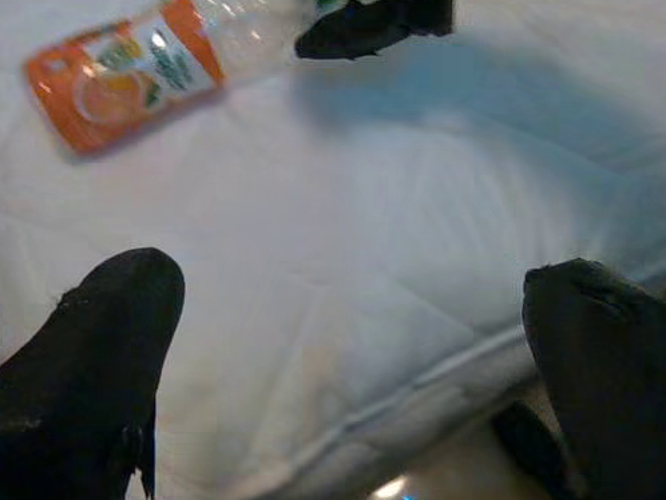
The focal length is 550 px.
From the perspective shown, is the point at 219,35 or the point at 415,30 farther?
the point at 219,35

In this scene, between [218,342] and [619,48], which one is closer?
[218,342]

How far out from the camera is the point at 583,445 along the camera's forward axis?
81 mm

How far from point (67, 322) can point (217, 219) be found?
0.22m

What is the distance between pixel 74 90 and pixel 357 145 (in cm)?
15.1

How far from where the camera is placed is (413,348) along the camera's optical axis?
296 mm

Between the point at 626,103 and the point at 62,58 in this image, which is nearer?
the point at 62,58

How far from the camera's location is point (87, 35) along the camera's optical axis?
0.27 meters

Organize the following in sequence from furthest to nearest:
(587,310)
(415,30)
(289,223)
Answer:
(289,223), (415,30), (587,310)

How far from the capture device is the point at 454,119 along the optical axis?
315 millimetres

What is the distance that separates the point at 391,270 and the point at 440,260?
0.03 metres

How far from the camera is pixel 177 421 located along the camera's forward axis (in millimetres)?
258

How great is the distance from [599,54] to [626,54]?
1.5cm

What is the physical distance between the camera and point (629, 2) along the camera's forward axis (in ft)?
1.09

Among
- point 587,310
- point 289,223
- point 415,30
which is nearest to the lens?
point 587,310

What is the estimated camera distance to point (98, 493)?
2.62 inches

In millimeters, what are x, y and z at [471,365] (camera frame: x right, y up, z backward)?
(83, -69, -334)

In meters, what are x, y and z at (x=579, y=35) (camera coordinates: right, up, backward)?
(0.145, 0.127, -0.326)

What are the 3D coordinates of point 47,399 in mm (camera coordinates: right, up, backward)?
(-32, -17, -59)

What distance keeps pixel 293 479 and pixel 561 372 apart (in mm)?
221

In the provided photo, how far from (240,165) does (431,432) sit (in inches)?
8.68

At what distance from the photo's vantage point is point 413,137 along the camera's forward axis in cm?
31.0

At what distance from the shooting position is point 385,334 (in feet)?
0.95
